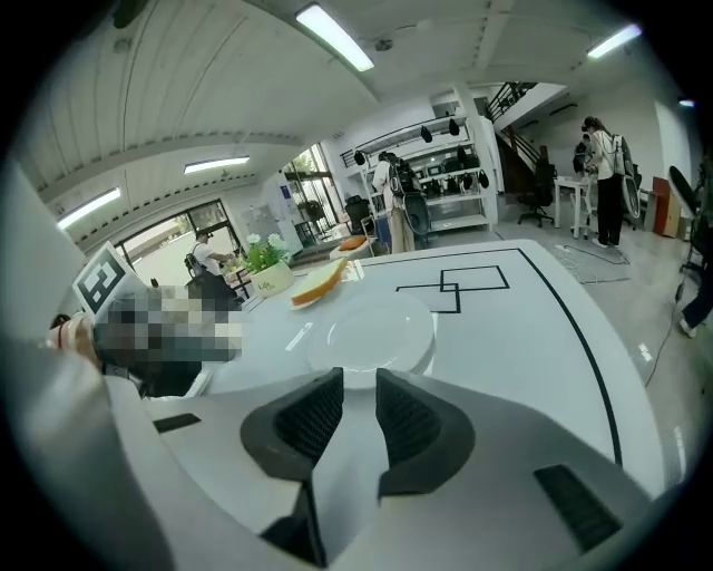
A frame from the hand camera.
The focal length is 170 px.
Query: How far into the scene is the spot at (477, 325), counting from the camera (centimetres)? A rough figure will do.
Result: roughly 16 cm
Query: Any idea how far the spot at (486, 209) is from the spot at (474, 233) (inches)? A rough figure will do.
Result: roughly 23 in
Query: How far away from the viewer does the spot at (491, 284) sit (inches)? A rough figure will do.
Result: roughly 8 in
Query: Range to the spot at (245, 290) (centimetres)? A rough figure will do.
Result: roughly 256 cm
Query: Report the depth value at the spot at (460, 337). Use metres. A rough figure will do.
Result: roughly 0.16 m
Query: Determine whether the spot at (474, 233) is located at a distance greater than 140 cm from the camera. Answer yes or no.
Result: yes
